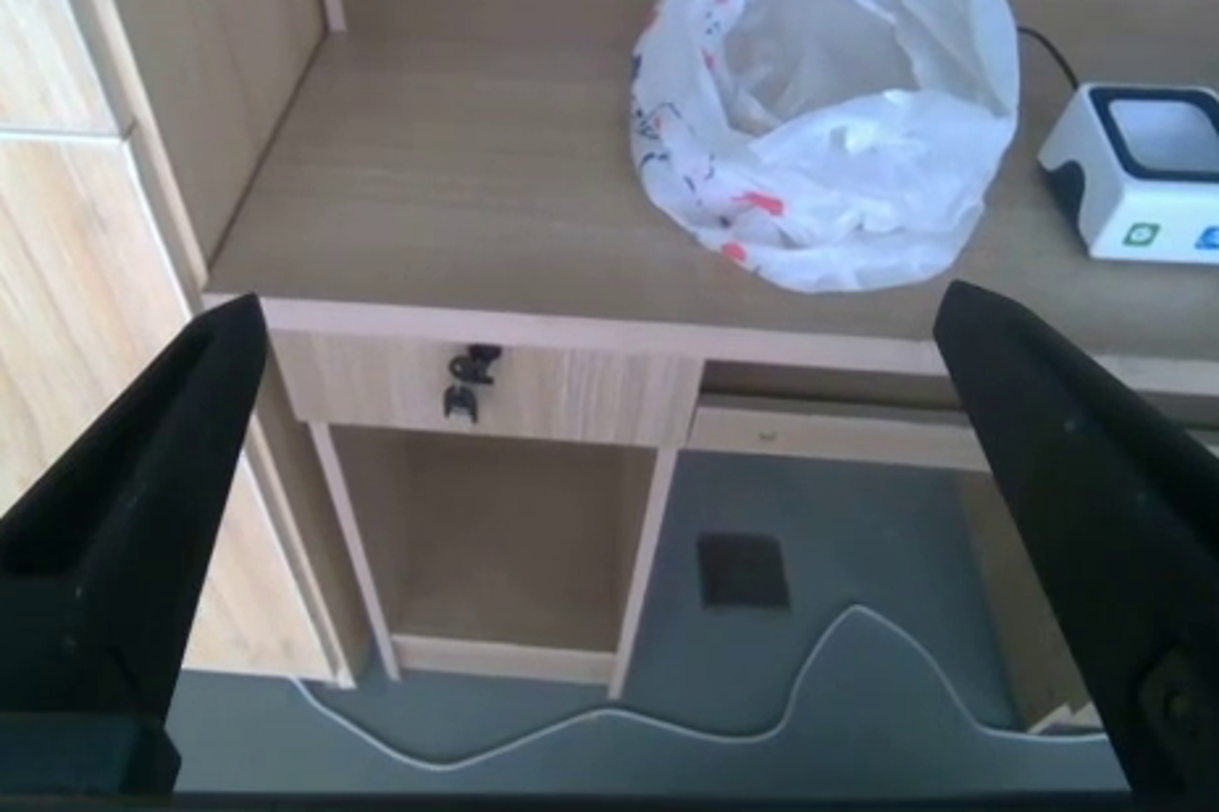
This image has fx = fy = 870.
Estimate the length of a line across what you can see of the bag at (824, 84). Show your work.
True size ≈ 24.2 cm
Opposite edges: (634, 84), (1018, 84)
Size in pixels = 1018 − 634 = 384 px
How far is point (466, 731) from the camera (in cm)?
104.0
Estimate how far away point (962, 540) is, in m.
1.178
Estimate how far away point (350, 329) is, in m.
0.551
